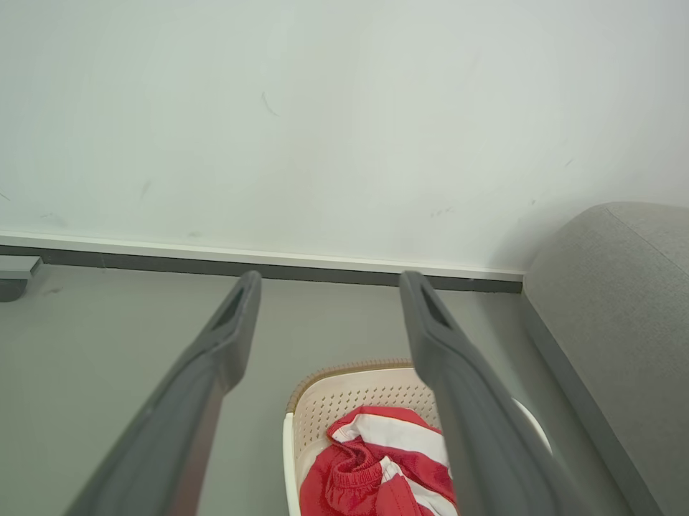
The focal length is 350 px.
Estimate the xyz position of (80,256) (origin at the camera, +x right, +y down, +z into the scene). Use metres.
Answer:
(-0.521, -0.003, 0.652)

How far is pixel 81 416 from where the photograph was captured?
0.46 meters

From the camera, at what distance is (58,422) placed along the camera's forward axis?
44.7 cm

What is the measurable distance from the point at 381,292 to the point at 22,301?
704 mm

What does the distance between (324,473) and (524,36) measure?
28.51 inches

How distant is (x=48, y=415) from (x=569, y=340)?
0.83 m

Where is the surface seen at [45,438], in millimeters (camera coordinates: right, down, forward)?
(-408, 248, 427)

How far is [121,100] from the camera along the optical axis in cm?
52.0

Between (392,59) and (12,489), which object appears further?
(392,59)

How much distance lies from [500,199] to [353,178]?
313 mm

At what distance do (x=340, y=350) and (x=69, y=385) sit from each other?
1.458 feet

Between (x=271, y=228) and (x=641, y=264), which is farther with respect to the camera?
(x=271, y=228)

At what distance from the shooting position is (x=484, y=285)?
0.86 m

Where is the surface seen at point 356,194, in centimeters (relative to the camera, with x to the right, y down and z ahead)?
(2.2, -12.1, 67.6)

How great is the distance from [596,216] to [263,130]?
0.60 m

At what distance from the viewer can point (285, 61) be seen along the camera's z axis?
0.53 m

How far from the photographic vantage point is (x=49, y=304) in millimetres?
586

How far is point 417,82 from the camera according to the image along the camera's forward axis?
57.6 cm

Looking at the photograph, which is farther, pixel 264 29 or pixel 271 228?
pixel 271 228

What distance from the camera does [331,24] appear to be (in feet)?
1.68

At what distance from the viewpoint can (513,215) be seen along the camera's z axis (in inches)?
29.88
